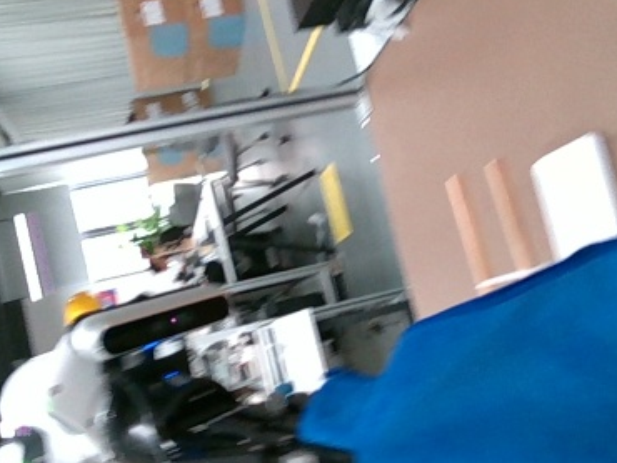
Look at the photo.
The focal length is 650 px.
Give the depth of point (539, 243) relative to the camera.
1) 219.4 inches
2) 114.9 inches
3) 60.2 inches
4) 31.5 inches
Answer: 4
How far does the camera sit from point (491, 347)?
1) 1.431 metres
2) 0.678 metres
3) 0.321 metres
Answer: 3
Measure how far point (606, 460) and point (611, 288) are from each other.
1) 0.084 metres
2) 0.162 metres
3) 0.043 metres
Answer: 1
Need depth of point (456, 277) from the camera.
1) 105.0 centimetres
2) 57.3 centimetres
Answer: 1
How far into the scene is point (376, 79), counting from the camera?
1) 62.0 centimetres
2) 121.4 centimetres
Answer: 2
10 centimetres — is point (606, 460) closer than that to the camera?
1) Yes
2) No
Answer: 2
